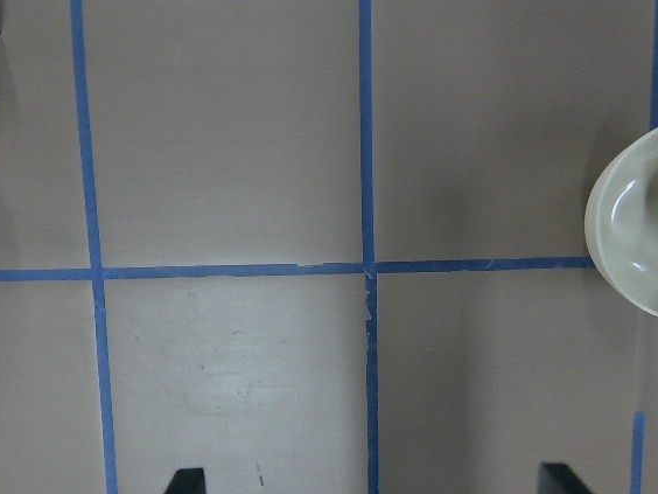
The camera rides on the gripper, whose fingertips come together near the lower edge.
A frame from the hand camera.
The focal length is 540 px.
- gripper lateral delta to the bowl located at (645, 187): right 25.9cm
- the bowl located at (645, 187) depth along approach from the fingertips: 31.8cm
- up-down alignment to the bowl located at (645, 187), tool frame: up 10.4cm
